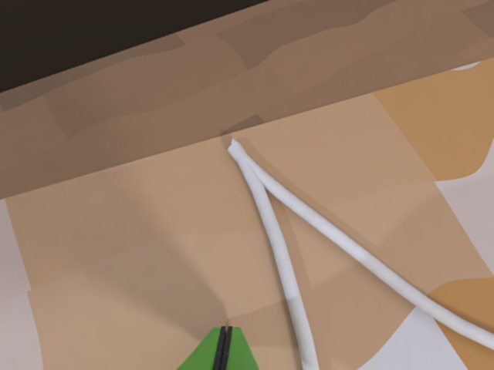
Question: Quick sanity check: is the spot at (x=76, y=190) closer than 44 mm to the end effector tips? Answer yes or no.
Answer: No

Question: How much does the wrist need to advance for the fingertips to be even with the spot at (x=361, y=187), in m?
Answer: The spot at (x=361, y=187): 0.048 m.

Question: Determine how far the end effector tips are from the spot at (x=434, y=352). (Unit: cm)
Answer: About 8.5 cm from the spot at (x=434, y=352).

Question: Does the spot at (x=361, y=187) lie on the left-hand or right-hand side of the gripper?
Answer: That's right.

